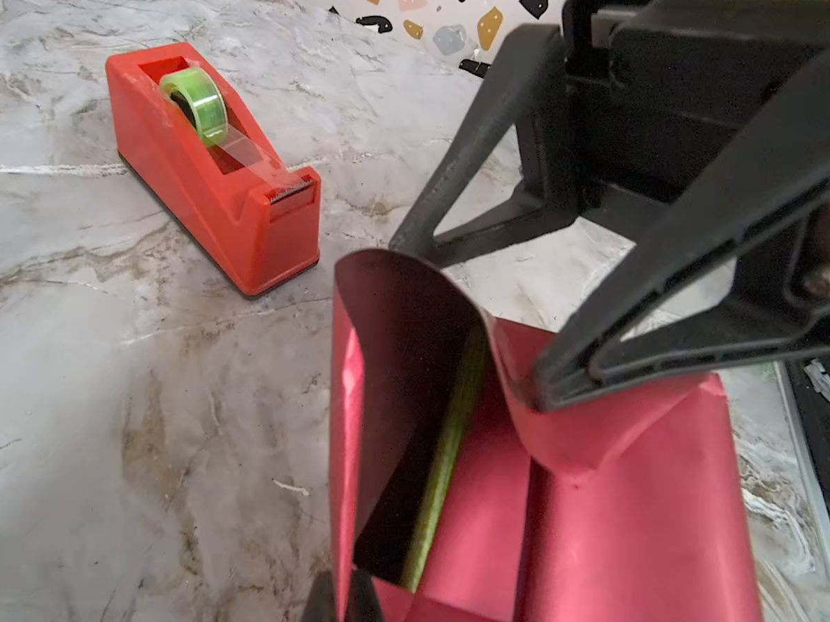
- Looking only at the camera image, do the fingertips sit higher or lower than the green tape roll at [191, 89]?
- Lower.
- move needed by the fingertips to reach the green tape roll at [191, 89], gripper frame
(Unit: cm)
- 8.5cm left, 8.5cm up, 23.6cm forward.
